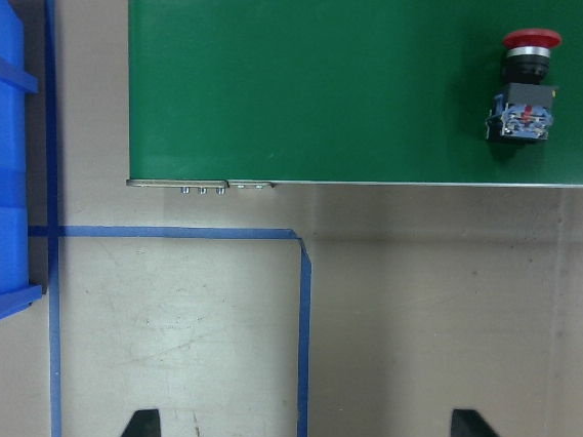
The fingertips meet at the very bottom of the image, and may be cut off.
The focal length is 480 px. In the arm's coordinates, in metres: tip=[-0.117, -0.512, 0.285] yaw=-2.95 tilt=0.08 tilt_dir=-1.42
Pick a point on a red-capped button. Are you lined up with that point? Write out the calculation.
Red-capped button: pixel (544, 38)
Spot straight below the gripper: (288, 299)
Error right in the image ≈ 0.188 m
Error up in the image ≈ 0.201 m
Image right, in the arm's axes = (cos(yaw), sin(yaw)) = (cos(-2.95), sin(-2.95)) = (-0.982, -0.190)
Image up, in the arm's axes = (-sin(yaw), cos(yaw)) = (0.190, -0.982)
Move = error right · image right + error up · image up = 0.188 · (-0.982, -0.190) + 0.201 · (0.190, -0.982) = (-0.146, -0.233) m
Goal = tip + move = (-0.117, -0.512) + (-0.146, -0.233) = (-0.263, -0.745) m
Distance to move = √((-0.146)² + (-0.233)²) = 0.275 m
Lined up (within 0.02 m)? 0.275 ≥ 0.02, so no
